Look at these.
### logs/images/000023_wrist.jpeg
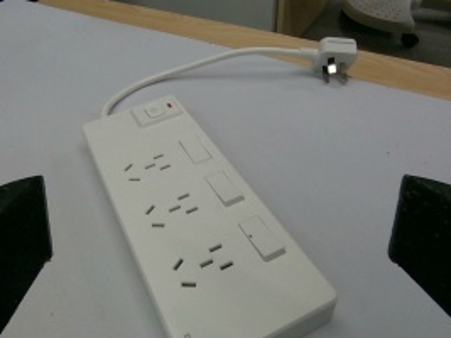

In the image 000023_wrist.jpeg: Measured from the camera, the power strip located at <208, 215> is 23 cm away.
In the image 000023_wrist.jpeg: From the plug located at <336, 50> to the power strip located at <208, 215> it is 22 cm.
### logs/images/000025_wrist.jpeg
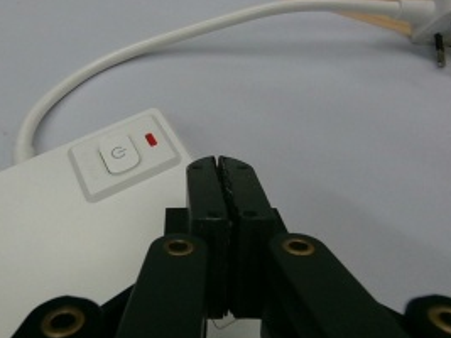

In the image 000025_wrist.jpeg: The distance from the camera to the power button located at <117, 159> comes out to 14 cm.
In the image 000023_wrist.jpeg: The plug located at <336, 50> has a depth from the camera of 36 cm.
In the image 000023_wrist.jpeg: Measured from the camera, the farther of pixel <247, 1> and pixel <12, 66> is pixel <247, 1>.
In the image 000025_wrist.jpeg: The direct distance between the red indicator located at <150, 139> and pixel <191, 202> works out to 6 cm.
